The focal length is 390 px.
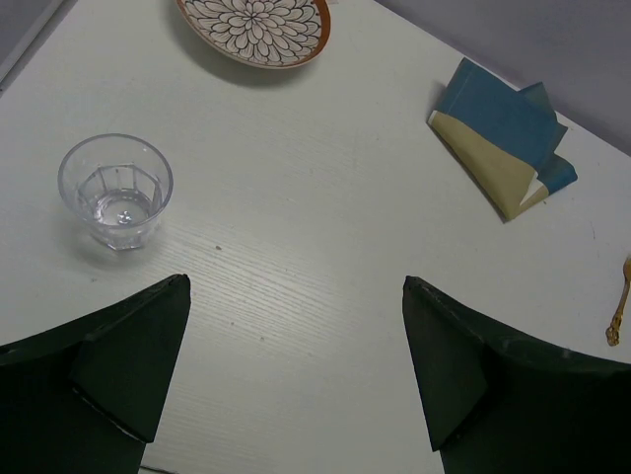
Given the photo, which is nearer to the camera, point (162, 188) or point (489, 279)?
point (162, 188)

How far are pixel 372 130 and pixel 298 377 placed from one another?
33.9 cm

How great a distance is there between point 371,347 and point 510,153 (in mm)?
369

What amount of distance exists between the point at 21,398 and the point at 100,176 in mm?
336

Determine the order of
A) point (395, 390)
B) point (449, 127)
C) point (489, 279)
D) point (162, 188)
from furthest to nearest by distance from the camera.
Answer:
point (449, 127), point (489, 279), point (395, 390), point (162, 188)

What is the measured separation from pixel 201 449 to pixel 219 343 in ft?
0.311

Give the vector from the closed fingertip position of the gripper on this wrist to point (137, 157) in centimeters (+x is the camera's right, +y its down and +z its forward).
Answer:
(-14.7, -9.1, 19.4)

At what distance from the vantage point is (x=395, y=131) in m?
0.552

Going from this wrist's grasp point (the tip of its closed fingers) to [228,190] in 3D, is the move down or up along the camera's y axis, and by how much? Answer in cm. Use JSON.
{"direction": "up", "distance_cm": 7.3}

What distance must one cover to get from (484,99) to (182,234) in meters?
0.476

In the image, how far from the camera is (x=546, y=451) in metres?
0.062

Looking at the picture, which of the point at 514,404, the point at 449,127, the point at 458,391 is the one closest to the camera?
the point at 514,404

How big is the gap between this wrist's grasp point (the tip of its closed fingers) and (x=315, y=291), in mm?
287

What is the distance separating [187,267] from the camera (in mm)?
393

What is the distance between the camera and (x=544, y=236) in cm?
59.7

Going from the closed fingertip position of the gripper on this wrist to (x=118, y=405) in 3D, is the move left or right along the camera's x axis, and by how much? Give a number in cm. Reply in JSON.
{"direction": "left", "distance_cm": 4.2}

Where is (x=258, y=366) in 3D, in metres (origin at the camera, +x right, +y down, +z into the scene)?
(-0.049, 0.126, 0.387)

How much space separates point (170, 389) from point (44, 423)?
1.023 ft

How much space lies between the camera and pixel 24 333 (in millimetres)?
327

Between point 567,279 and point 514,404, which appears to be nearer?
point 514,404

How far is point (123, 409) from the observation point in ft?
0.325

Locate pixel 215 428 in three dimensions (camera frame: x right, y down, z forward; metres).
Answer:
(-0.086, 0.174, 0.357)

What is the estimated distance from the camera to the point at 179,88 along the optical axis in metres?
0.451

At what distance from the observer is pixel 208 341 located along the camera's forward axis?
1.241ft

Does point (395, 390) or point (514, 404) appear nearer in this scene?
point (514, 404)

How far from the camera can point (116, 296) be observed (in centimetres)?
36.1

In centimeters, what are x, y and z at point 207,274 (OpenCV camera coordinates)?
(-10.3, 3.4, 39.7)
